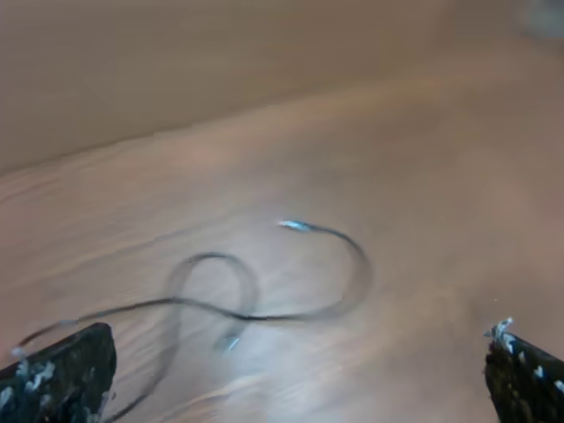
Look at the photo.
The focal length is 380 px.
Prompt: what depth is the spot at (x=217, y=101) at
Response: 593 mm

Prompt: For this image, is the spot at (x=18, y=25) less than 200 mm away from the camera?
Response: no

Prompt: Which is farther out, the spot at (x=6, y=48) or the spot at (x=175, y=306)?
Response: the spot at (x=175, y=306)

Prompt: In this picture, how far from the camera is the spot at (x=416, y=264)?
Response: 567 mm

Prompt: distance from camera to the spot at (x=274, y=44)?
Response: 532 mm

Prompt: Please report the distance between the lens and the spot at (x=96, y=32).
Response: 418 mm

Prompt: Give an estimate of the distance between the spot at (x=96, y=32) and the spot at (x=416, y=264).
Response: 508 mm

